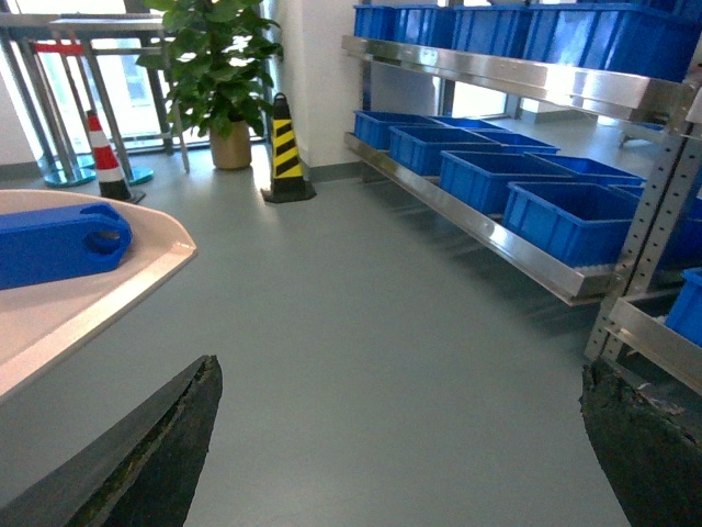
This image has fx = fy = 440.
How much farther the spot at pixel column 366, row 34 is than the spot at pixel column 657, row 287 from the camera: 95.1 centimeters.
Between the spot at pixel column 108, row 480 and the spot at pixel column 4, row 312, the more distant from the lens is the spot at pixel column 4, row 312.
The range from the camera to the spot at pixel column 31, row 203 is 32.3 centimeters.
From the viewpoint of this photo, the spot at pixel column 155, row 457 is 7.3 centimeters away.
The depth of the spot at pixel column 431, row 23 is 171.8 centimeters.
